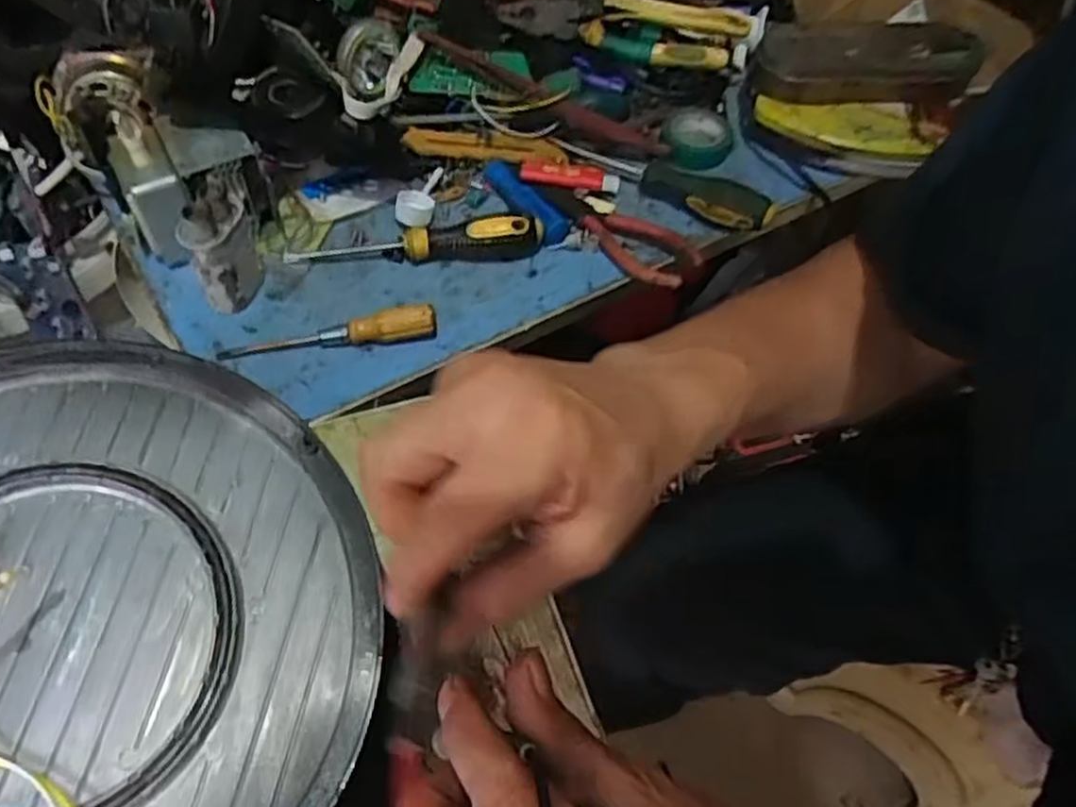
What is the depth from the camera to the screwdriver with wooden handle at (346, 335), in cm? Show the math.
Opposite edges: (216, 355), (437, 319)
Physical size across the line of sight ≈ 15.8 cm
Size in the image = √((437 − 216)² + (355 − 319)²) = 224 px
Focal length ≈ 760 px
Depth = focal length × physical size / size in the image = 760 × 15.8 / 224 = 53.6 cm
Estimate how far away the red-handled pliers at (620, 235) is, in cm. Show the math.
Opposite edges: (548, 198), (703, 261)
Physical size across the line of sight ≈ 13.2 cm
Size in the image = √((703 − 548)² + (261 − 198)²) = 167 px
Depth = focal length × physical size / size in the image = 760 × 13.2 / 167 = 60.1 cm
